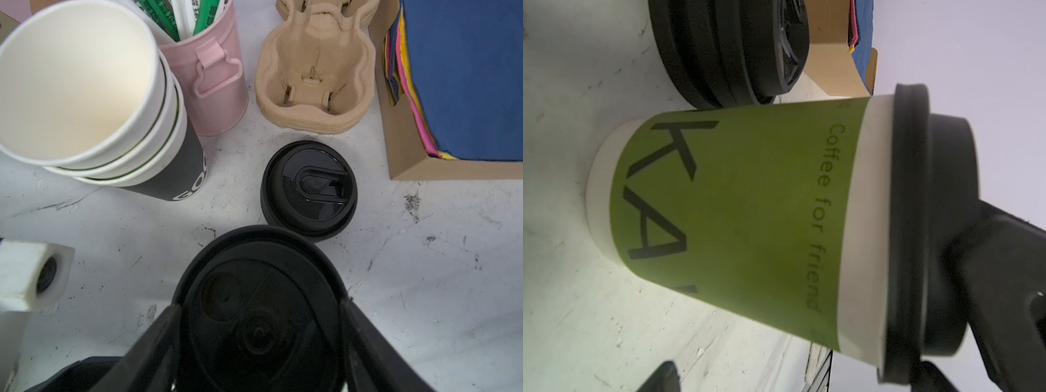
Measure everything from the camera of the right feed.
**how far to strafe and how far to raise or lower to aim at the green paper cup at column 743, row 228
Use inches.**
0.6 to the left, then 1.5 up

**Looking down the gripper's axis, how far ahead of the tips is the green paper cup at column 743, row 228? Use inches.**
0.6

